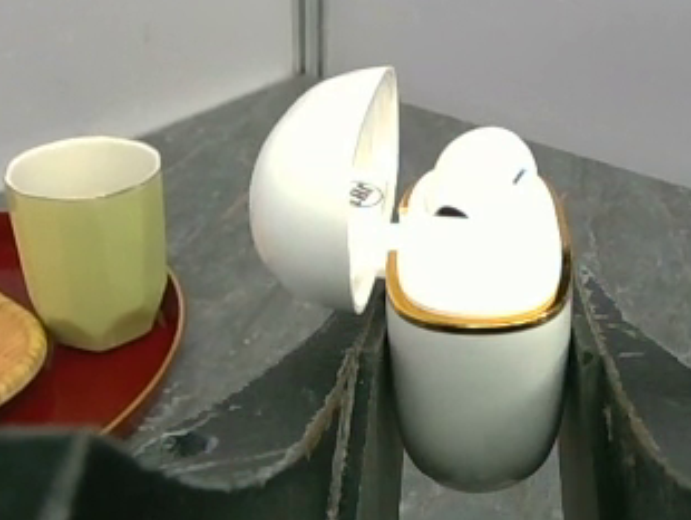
The camera is separated from the point at column 255, row 427 by 0.085 metres.
The camera depth at the point at column 591, row 34 is 0.797 metres.
Of the pair the point at column 391, row 391 and the point at column 674, row 449, the one farther out is the point at column 391, row 391.
From where the picture was taken, the point at column 255, row 413 is about 0.089 metres away.
Measured from the camera, the farther of the point at column 76, row 351 and the point at column 524, row 123 is the point at column 524, row 123.
The straight-line distance between the point at column 255, row 427 and the point at column 524, row 123 is 0.838 metres.
Straight-line distance, the point at column 255, row 413 to the point at column 591, row 34: 0.783 metres.
